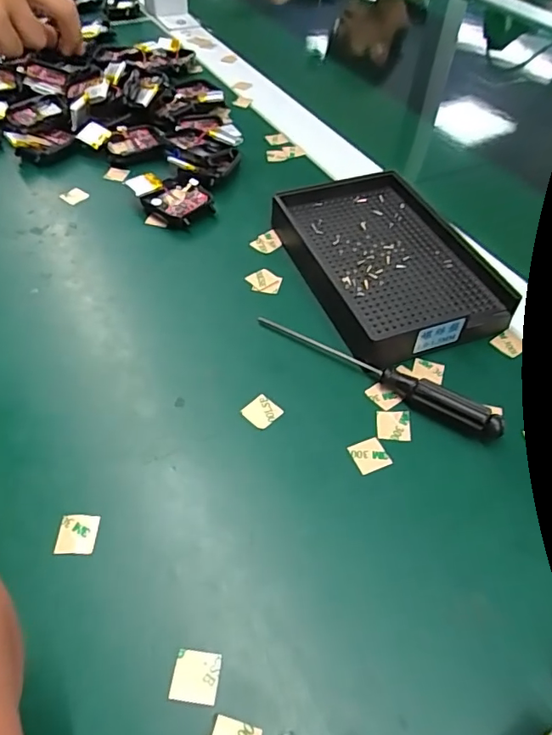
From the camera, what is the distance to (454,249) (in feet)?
1.02

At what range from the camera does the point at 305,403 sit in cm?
25.3

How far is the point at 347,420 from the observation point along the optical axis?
24.7 cm

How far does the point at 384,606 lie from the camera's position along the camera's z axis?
19.8 cm

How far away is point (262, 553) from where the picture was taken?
0.691 feet

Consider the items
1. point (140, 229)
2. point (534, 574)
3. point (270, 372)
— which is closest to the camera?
point (534, 574)

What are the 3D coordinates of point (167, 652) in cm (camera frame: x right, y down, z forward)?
(-3.8, 10.0, 18.3)

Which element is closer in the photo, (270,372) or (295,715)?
(295,715)

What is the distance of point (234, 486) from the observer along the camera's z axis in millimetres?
230

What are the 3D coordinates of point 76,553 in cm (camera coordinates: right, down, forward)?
(-7.9, 7.4, 20.5)

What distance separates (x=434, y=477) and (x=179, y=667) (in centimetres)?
12.8

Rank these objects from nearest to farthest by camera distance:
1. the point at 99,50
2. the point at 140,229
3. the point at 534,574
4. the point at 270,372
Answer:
the point at 534,574
the point at 270,372
the point at 140,229
the point at 99,50

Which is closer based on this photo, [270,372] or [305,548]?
[305,548]

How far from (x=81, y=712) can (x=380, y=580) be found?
0.375 feet

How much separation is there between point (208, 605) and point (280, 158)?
0.33 m

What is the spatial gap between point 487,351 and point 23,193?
326 millimetres

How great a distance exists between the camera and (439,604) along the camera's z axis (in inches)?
7.76

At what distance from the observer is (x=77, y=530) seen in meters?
0.21

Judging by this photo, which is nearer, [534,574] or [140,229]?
[534,574]

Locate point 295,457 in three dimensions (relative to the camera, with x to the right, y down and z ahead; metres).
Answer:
(0.009, 0.041, 0.236)

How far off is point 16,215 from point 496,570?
350 millimetres

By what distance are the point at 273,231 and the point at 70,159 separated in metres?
0.17

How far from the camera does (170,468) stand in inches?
9.15
